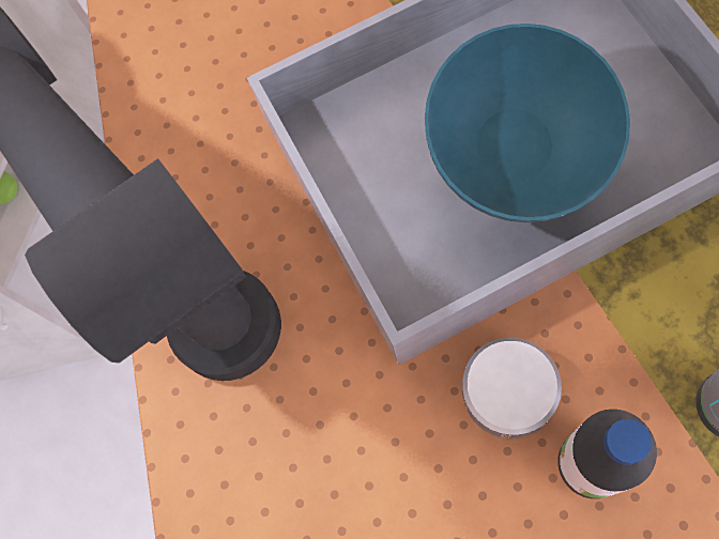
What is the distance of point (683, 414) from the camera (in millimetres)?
695

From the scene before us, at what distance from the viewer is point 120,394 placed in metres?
1.562

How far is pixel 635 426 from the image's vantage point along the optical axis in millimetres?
550

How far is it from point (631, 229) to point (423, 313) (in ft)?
0.671

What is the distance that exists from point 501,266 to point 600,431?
22.1cm

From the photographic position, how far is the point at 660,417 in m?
0.697

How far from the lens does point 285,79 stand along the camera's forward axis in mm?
786

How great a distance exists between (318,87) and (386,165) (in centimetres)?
10.9

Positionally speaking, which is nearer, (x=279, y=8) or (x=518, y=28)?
(x=518, y=28)

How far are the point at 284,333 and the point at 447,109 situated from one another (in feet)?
0.849

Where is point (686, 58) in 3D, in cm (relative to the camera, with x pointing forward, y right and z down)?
(77.7, 32.1, -20.8)

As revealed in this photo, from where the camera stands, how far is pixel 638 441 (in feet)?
1.793

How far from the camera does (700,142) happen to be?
2.544 ft

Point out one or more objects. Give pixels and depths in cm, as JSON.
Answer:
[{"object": "bowl", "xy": [526, 122], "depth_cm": 75.6}, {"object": "can", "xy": [510, 387], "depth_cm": 68.5}]

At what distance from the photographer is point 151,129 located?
850 mm

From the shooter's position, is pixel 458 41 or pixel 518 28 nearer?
pixel 518 28

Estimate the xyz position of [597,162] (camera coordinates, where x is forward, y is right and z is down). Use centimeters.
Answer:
(71.6, 21.5, -9.7)
